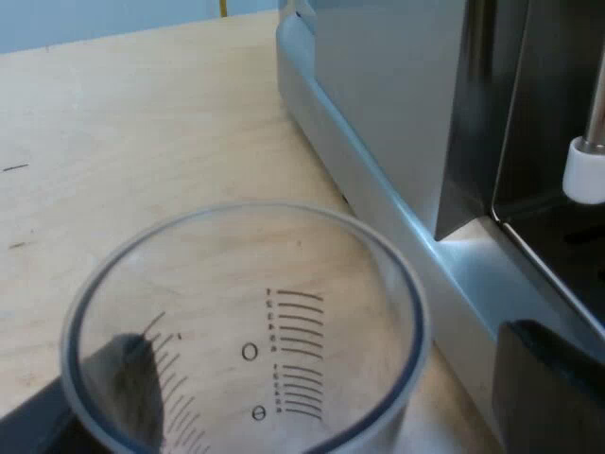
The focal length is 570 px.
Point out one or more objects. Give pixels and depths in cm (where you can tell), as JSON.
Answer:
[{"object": "espresso machine", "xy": [378, 105], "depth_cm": 20.3}, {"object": "clear measuring glass", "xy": [249, 321]}]

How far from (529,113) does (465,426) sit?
0.103 metres

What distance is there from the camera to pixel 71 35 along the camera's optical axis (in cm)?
81.5

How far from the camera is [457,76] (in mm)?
151

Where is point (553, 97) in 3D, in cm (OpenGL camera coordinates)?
(6.7, 3.9, -15.8)

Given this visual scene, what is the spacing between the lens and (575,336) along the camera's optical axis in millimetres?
153

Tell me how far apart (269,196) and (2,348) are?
131 millimetres

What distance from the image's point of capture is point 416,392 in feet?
0.666

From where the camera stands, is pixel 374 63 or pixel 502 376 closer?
pixel 502 376

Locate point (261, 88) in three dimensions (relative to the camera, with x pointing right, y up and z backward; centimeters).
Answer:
(-3.0, 9.4, -35.3)

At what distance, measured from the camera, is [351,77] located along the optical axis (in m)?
0.222

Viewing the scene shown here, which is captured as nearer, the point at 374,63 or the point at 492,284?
the point at 492,284

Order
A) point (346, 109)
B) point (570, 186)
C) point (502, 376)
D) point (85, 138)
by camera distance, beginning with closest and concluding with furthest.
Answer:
1. point (502, 376)
2. point (570, 186)
3. point (346, 109)
4. point (85, 138)

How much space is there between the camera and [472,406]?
198mm

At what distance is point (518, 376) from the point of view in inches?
4.23

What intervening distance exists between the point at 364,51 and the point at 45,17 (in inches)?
28.96

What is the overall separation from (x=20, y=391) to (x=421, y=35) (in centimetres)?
18.0

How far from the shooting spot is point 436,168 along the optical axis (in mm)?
173
